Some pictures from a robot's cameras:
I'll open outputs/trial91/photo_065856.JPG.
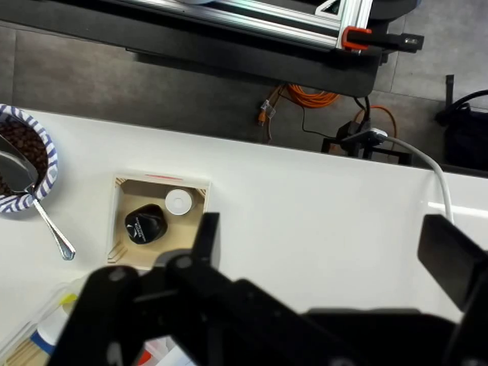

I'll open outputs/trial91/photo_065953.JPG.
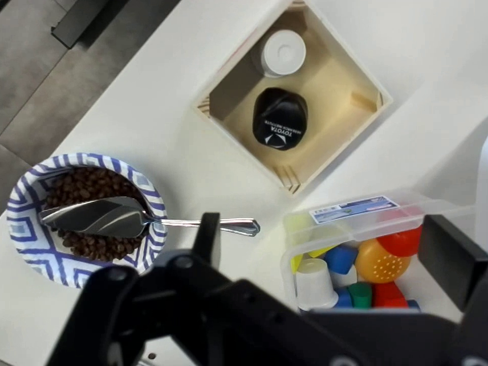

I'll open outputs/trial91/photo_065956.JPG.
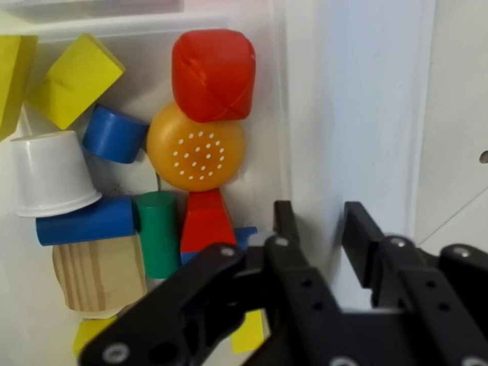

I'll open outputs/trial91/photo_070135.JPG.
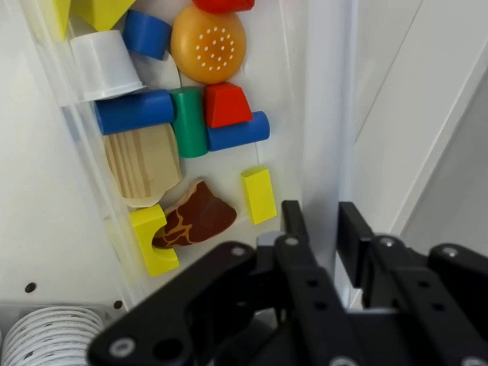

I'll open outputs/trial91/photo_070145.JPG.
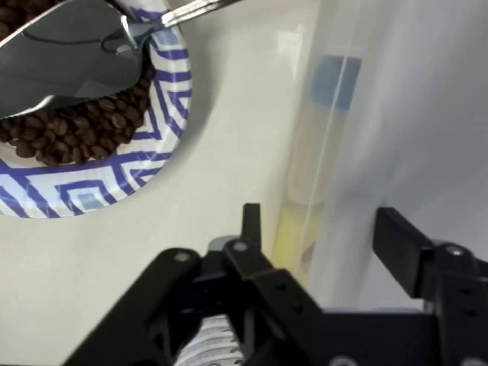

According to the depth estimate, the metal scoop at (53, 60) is 0.185m from the camera.
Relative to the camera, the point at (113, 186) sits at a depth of 0.215m.
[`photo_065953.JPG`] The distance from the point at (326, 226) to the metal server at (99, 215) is 0.227m.
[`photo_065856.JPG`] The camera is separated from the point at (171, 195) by 0.524m.
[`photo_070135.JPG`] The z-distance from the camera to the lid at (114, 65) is 0.281m.
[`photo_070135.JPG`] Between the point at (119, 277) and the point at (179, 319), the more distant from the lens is the point at (119, 277).
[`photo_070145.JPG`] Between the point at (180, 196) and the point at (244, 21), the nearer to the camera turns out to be the point at (244, 21).
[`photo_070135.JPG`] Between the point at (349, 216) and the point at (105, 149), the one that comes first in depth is the point at (349, 216).
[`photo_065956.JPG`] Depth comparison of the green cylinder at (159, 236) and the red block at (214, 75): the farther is the green cylinder.
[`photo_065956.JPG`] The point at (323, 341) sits 0.074m from the camera.
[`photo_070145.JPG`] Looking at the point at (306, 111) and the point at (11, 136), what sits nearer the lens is the point at (11, 136).
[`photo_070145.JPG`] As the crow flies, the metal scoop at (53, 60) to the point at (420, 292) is 0.193m.
